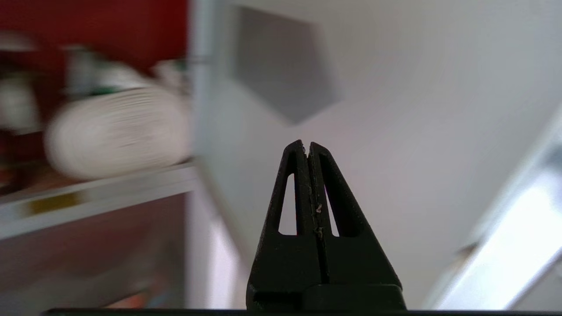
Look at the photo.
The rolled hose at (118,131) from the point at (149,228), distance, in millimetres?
262 mm
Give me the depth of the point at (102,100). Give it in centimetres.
54.4 cm
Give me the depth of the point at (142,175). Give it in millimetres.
637 mm
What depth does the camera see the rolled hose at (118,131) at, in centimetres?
58.9 cm
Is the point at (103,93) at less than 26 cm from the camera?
nope
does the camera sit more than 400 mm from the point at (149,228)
yep
